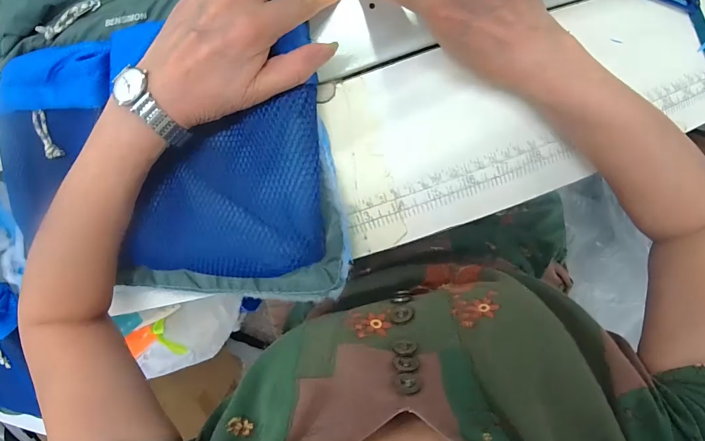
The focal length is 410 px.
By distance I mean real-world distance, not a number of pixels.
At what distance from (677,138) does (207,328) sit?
2.023 feet

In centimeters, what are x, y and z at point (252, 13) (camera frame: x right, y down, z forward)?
(-5.5, -11.4, 20.1)

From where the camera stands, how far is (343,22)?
0.248 metres

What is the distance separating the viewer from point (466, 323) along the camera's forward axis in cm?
23.6

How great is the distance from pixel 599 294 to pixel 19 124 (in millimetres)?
753

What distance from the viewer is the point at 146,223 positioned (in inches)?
10.88

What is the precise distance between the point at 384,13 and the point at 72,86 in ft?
0.776

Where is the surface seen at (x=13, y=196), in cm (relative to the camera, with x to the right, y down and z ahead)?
(-29.9, -0.9, 27.1)

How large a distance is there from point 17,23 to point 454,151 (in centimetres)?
37.7

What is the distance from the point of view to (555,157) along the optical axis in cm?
26.2

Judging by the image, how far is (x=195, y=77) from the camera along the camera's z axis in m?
0.210

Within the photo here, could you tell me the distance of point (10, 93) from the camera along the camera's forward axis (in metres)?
0.242

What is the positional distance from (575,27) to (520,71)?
0.252ft

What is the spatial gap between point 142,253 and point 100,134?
107mm

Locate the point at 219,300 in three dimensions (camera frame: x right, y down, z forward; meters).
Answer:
(-0.189, 0.119, 0.562)

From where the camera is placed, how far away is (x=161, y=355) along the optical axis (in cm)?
65.0

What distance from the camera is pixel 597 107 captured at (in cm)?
20.8

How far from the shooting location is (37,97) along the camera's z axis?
244mm
